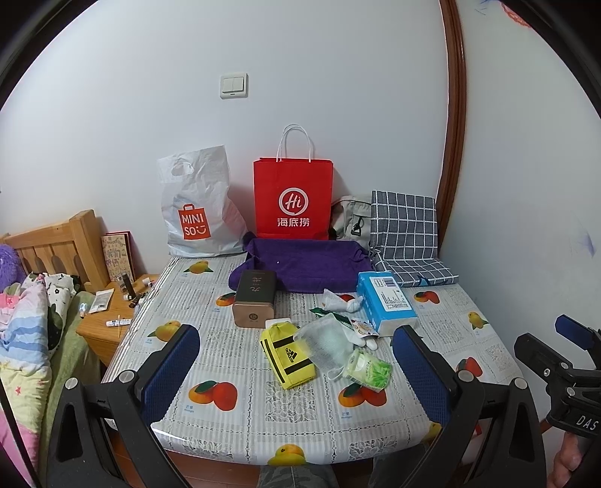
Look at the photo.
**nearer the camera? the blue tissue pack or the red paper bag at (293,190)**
Between the blue tissue pack and the red paper bag at (293,190), the one closer to the camera is the blue tissue pack.

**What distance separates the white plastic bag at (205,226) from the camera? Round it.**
The z-distance from the camera to the white plastic bag at (205,226) is 58cm.

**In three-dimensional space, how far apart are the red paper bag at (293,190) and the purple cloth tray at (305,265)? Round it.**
The straight-line distance between the red paper bag at (293,190) and the purple cloth tray at (305,265) is 22cm.

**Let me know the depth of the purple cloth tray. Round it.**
The purple cloth tray appears at a camera distance of 65cm.

